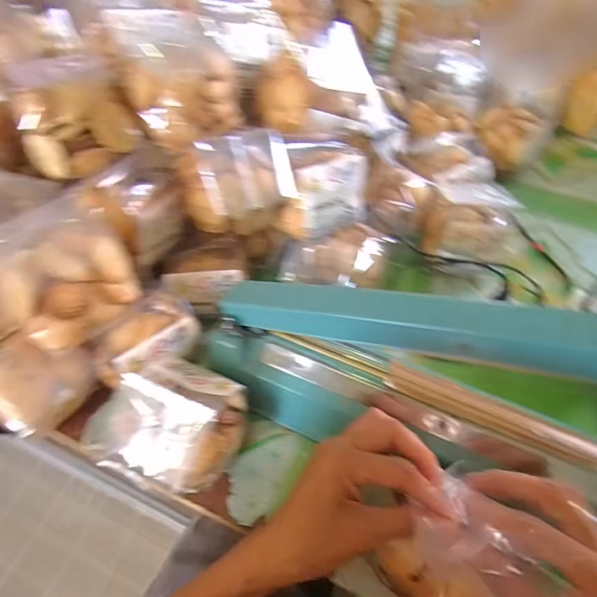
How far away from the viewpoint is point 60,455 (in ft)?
3.066

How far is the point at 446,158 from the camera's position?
528 mm

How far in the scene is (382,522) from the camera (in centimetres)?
25.9

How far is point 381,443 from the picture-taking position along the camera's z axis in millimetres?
281

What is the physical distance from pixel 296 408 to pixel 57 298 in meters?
0.213

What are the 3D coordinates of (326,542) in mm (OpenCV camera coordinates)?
(17, 146, 253)

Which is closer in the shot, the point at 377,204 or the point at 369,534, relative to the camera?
the point at 369,534

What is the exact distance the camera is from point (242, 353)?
1.201 ft

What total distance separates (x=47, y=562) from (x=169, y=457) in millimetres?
803

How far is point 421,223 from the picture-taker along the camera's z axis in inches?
19.28

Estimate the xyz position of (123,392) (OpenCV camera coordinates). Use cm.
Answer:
(-13.2, 7.1, 31.9)

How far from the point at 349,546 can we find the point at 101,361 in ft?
0.825

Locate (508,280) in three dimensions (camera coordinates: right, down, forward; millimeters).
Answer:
(218, -19, 438)

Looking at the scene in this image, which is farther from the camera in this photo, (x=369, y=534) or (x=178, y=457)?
(x=178, y=457)

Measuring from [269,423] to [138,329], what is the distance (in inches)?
5.85

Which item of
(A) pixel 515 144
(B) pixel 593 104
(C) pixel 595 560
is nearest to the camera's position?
(C) pixel 595 560

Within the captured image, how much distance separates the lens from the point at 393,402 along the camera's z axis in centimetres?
36.7

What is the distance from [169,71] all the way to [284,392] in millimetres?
287

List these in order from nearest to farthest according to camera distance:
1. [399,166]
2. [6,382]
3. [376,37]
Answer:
[6,382]
[399,166]
[376,37]

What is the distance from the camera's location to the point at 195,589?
27.0 cm

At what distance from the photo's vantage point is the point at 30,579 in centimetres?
83.8

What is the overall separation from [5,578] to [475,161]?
3.679 feet

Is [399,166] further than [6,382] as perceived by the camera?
Yes
